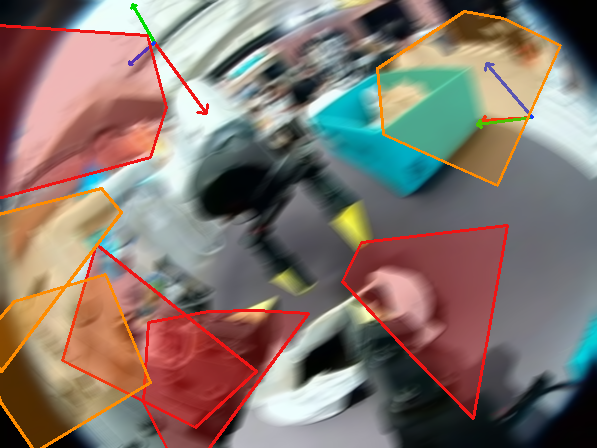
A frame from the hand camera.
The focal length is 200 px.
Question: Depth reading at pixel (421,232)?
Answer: 27.3cm

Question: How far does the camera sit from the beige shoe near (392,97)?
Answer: 37.3cm

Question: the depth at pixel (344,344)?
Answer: 24.8cm

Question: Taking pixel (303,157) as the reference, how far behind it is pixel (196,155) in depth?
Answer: 3.0cm

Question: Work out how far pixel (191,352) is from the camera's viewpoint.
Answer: 117.9cm

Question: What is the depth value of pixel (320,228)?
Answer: 43.6cm

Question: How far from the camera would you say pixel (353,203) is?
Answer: 16.9cm

